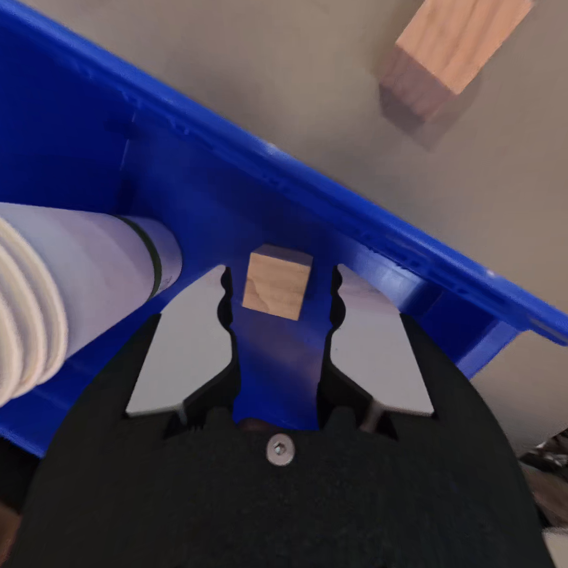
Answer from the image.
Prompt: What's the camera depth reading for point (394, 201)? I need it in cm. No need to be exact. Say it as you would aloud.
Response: Sixteen centimetres

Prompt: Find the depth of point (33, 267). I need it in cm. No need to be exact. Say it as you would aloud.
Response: Nine centimetres

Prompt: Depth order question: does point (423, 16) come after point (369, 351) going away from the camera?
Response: Yes

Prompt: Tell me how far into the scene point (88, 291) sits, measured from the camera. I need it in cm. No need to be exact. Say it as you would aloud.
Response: Eleven centimetres

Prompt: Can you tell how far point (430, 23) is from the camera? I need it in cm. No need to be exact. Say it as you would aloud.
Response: Eleven centimetres

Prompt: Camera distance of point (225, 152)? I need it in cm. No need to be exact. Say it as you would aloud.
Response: Eleven centimetres

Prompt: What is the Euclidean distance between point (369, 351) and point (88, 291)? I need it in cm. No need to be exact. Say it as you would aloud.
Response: Twelve centimetres

